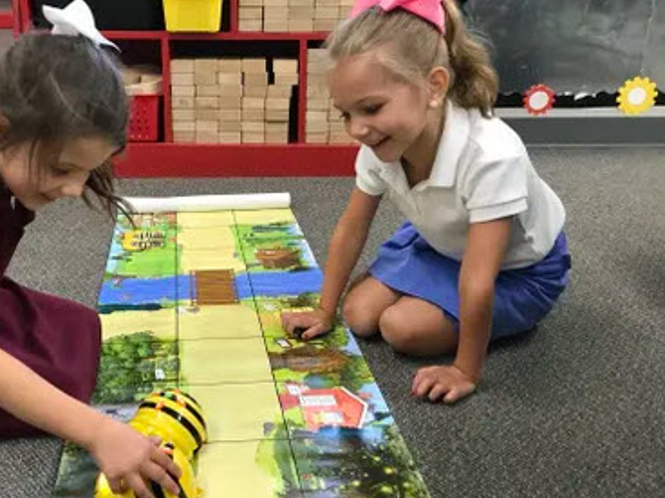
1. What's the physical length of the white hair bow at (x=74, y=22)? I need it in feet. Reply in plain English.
Lengthwise, the white hair bow at (x=74, y=22) comes in at around 0.4 ft.
